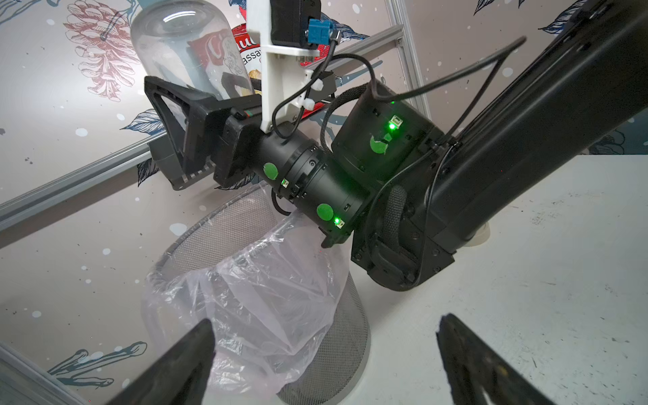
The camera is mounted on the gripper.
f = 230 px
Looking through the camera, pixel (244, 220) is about 38.6 centimeters away.
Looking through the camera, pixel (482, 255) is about 42.0 centimeters away.
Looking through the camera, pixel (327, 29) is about 15.6 centimeters away.
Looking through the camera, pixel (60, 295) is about 45.6 centimeters away.
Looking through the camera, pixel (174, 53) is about 18.7 centimeters away.
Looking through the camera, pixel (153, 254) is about 52.7 centimeters away.
